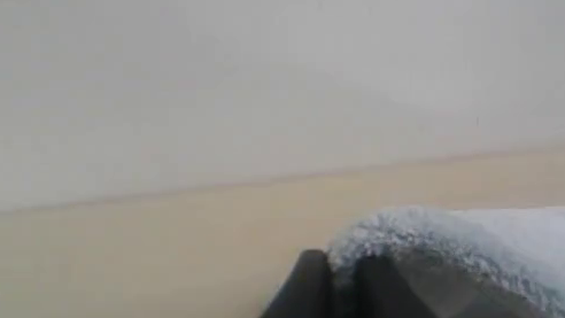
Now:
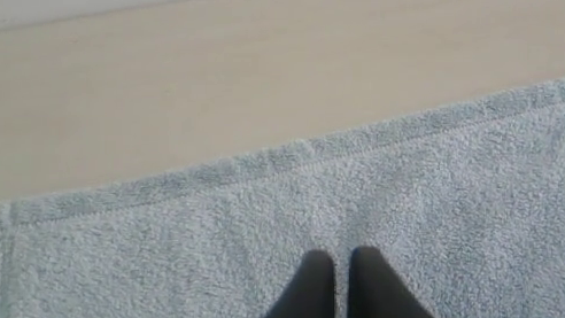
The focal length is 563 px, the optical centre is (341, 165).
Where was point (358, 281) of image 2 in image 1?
on the gripper
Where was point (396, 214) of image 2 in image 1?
out of view
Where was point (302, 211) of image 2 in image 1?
out of view
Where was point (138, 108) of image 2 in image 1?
hidden
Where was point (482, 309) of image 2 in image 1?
out of view
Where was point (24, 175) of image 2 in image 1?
out of view
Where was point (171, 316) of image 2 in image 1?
out of view
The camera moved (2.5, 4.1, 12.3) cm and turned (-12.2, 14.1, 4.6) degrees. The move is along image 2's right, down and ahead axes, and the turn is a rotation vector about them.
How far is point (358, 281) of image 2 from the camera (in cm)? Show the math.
In image 1: it moves with the camera, so can't triangulate
Depth ≈ 9.9 cm
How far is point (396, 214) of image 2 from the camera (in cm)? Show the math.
In image 1: out of view, so can't triangulate
Depth ≈ 29.3 cm
